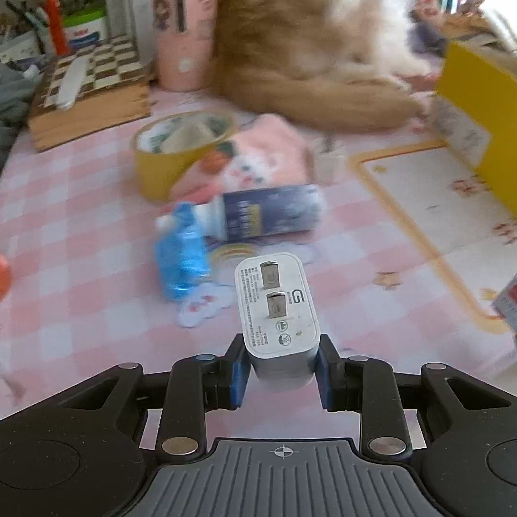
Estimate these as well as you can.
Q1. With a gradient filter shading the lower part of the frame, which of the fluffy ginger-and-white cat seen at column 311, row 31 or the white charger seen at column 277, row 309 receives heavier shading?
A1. The white charger

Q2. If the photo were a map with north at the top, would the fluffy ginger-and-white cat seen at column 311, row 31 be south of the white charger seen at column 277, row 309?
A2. No

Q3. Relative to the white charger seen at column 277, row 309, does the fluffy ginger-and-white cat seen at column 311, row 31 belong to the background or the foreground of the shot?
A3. The background

